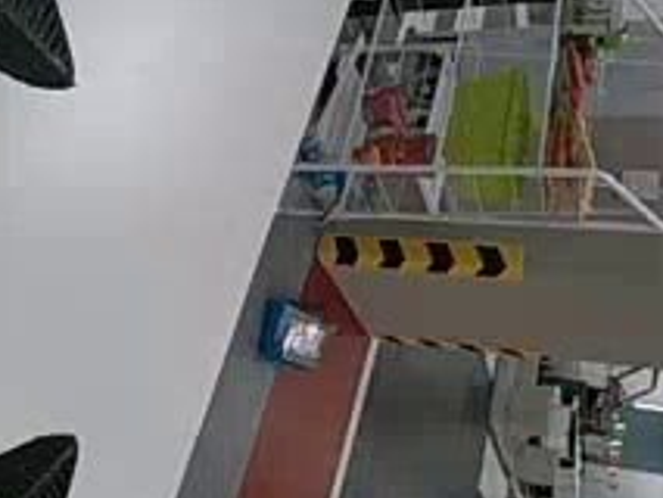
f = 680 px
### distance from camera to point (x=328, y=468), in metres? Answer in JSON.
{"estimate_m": 3.07}

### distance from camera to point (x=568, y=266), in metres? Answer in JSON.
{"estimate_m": 2.32}

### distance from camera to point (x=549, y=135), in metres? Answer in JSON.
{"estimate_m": 1.79}

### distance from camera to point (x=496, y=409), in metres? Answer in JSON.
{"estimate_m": 6.76}

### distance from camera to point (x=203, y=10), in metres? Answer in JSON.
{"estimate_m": 0.56}

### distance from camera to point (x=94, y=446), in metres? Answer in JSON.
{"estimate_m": 0.47}

